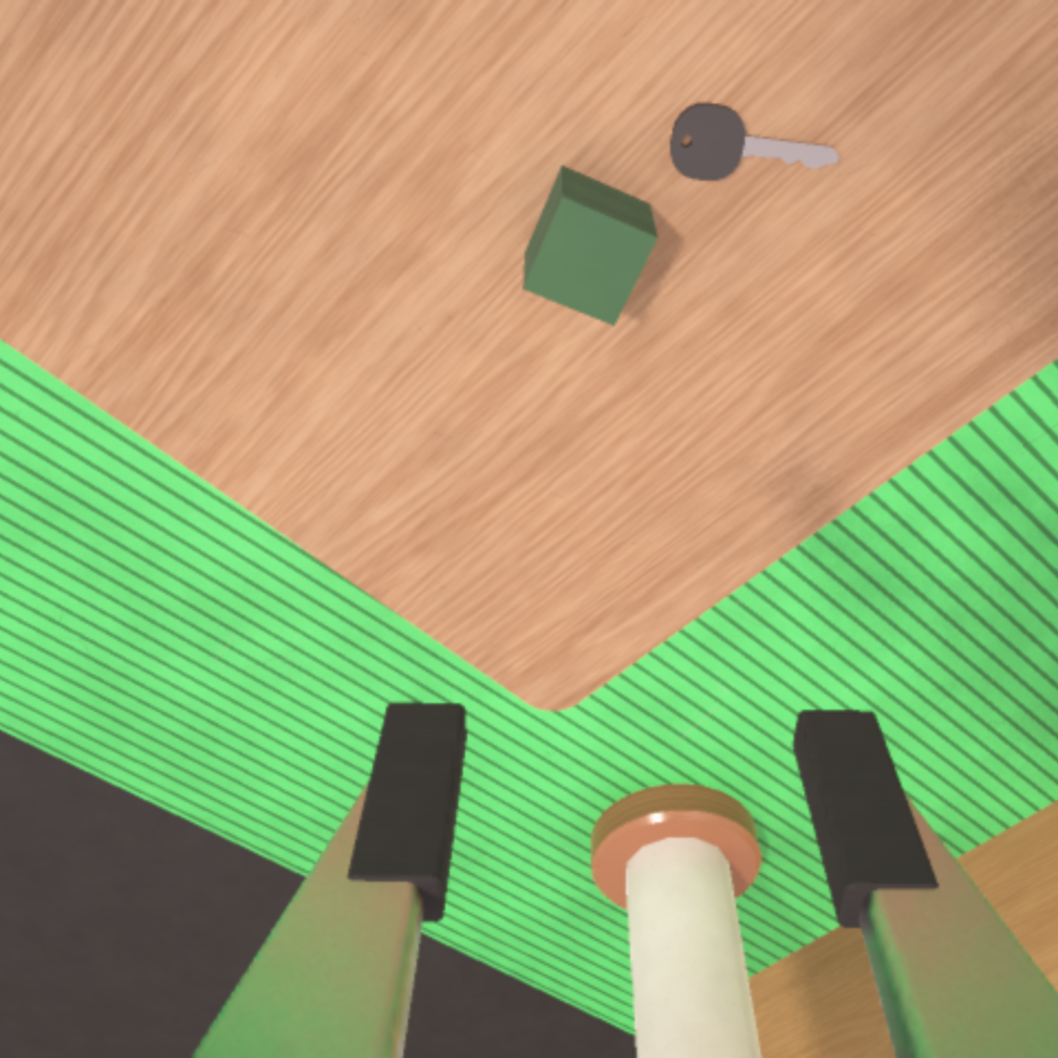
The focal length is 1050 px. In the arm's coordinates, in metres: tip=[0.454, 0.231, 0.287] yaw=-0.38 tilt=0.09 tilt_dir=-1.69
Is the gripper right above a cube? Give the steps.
Cube: pixel (589, 245)
Going straight down, the gripper lands at: (582, 168)
Error right in the picture ≈ 0.002 m
Error up in the picture ≈ -0.015 m
Picture right, in the arm's axes = (cos(yaw), sin(yaw)) = (cos(-0.38), sin(-0.38)) = (0.929, -0.371)
Picture up, in the arm's axes = (-sin(yaw), cos(yaw)) = (0.371, 0.929)
Move = error right × picture right + error up × picture up = 0.002 × (0.929, -0.371) + (-0.015) × (0.371, 0.929) = (-0.004, -0.015) m
Target = tip + move = (0.454, 0.231) + (-0.004, -0.015) = (0.450, 0.216) m
Length of the move = √((-0.004)² + (-0.015)²) = 0.016 m
Lined up (within 0.02 m)? 0.016 < 0.02, so yes
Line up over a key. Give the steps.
Key: pixel (730, 144)
Going straight down, the gripper lands at: (582, 168)
Error right in the picture ≈ 0.049 m
Error up in the picture ≈ 0.010 m
Picture right, in the arm's axes = (cos(yaw), sin(yaw)) = (cos(-0.38), sin(-0.38)) = (0.929, -0.371)
Picture up, in the arm's axes = (-sin(yaw), cos(yaw)) = (0.371, 0.929)
Move = error right × picture right + error up × picture up = 0.049 × (0.929, -0.371) + 0.010 × (0.371, 0.929) = (0.049, -0.009) m
Target = tip + move = (0.454, 0.231) + (0.049, -0.009) = (0.503, 0.222) m
Length of the move = √(0.049² + (-0.009)²) = 0.050 m
Lined up already (within 0.02 m)? 0.050 ≥ 0.02, so no
